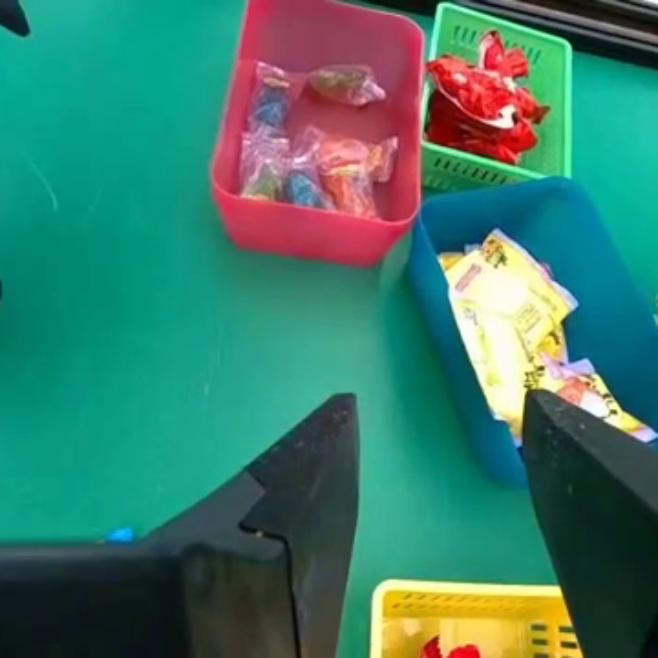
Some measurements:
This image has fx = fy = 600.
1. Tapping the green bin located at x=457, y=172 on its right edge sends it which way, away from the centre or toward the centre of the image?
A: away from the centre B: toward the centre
B
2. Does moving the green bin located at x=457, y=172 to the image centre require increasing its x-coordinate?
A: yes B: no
B
